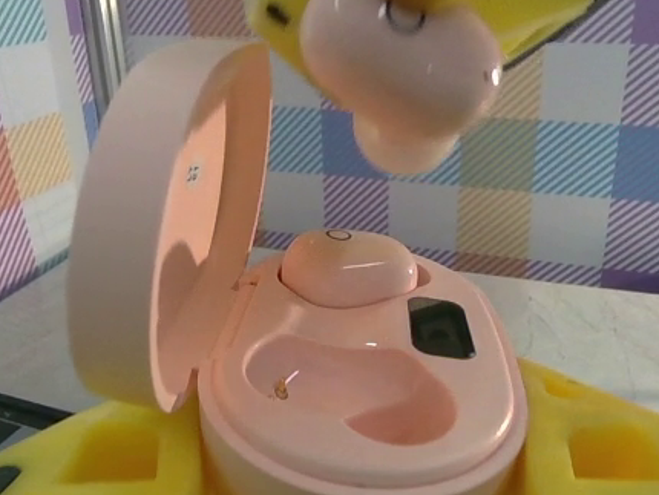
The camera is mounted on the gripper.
After rotating the frame by 180°, which direction from the pink earbud at (339, 268), left or right, would you look to find the lid?
=> right
If a vertical line is drawn on the image halfway between the lid and the pink earbud at (339, 268), is the pink earbud at (339, 268) to its left or right?
=> right
Suppose one were moved onto the camera's line of sight to the other, both keeping their distances. Which of the pink earbud at (339, 268) or the lid would do the blocking?
=> the lid
Under the convention that brightness falls off with distance from the lens in a depth image, which object shows up more dimly, the lid or the pink earbud at (339, 268)?
=> the pink earbud
